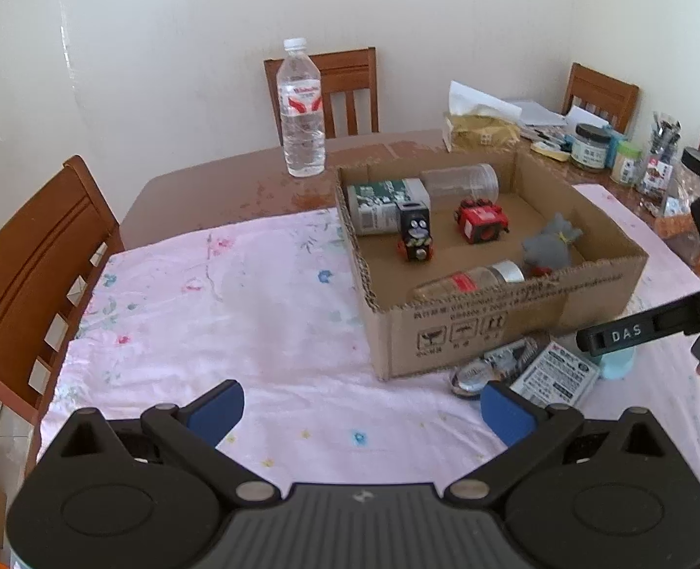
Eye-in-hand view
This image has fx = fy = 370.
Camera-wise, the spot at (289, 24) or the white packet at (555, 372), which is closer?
The white packet at (555, 372).
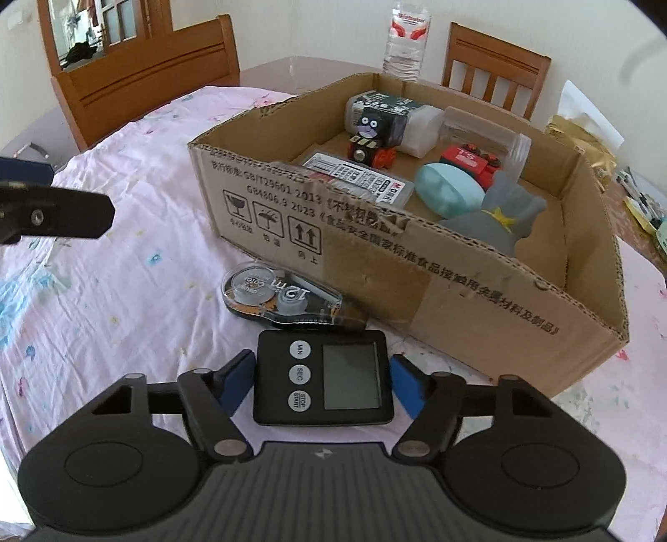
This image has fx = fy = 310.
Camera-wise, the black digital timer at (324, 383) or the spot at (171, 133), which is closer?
The black digital timer at (324, 383).
